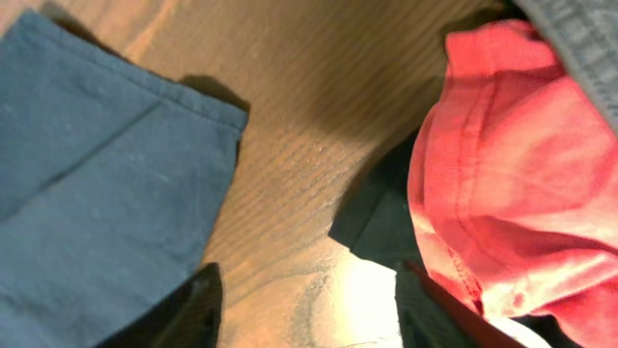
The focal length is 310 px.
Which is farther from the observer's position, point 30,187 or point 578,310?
point 30,187

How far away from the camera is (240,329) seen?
21.1 centimetres

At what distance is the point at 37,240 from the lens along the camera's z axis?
0.267 m

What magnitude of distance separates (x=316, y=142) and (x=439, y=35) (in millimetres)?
79

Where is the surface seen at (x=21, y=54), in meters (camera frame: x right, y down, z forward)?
(-0.215, -0.089, 0.234)

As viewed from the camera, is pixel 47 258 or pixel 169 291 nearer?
pixel 169 291

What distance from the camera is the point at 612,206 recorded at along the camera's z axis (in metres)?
0.107

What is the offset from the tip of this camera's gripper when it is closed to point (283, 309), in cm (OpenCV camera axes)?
(-1.4, 5.1, 10.2)

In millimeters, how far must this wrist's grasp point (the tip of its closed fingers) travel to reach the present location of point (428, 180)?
67

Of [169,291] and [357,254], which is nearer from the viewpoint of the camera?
[357,254]

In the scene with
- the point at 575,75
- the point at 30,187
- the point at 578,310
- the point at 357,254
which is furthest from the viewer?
the point at 30,187

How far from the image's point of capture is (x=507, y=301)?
0.127 m

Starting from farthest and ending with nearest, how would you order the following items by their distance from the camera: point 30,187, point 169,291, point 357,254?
point 30,187 > point 169,291 > point 357,254

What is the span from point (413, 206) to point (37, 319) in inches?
13.54

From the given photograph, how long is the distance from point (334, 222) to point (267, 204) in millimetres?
42

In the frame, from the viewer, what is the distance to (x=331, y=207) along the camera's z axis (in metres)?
0.176

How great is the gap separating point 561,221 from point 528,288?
0.096ft

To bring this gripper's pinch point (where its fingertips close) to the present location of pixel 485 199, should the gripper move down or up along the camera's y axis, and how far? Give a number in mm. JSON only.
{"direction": "up", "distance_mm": 24}

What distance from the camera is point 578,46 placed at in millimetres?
102

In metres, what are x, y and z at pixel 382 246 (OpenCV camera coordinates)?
(0.040, 0.039, 0.165)

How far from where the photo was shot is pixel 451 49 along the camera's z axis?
136mm

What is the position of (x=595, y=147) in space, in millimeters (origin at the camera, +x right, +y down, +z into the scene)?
(98, -9, 105)

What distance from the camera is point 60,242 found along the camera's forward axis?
10.23 inches

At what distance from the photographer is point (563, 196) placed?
0.365 ft

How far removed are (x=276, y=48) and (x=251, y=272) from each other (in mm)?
136

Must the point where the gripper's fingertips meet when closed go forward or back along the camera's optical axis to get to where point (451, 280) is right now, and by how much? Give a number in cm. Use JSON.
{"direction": "forward", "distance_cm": 3.7}

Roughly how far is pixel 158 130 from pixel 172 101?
0.077 feet
